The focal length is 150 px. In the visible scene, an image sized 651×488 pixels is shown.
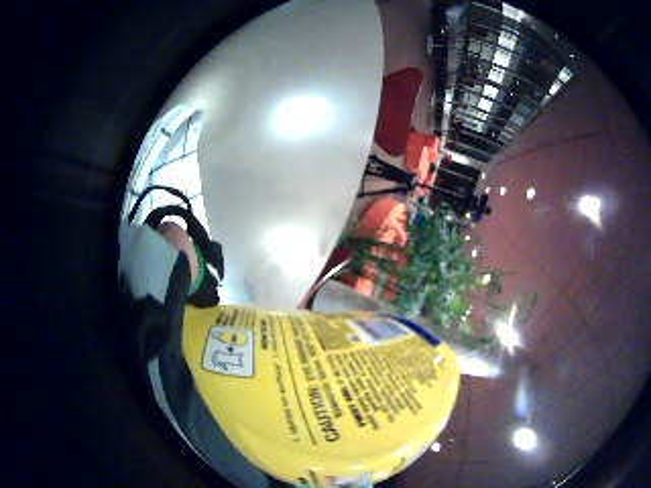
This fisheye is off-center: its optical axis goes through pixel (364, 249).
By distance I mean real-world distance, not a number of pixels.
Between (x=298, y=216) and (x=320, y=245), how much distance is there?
0.417 feet

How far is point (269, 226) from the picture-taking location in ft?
0.876

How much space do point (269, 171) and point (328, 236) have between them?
25.5cm

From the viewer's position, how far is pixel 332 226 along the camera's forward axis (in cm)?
44.6

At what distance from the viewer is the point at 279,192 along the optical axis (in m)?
0.256

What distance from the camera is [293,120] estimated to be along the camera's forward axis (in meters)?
0.205

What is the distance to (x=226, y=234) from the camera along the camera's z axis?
7.69 inches

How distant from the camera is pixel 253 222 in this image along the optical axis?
233mm

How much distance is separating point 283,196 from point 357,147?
25.1 cm

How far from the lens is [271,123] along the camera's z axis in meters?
0.176

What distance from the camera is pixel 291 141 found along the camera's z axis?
8.88 inches

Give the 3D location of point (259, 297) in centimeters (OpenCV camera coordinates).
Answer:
(-23.9, 11.1, 29.8)

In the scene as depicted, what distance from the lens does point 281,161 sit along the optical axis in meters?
0.231

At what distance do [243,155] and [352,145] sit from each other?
28.2 centimetres

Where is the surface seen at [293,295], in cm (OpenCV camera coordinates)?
(-20.1, 13.4, 40.7)

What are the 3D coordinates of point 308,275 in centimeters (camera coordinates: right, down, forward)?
(-16.3, 7.7, 43.2)

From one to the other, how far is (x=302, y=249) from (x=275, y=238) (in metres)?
0.087
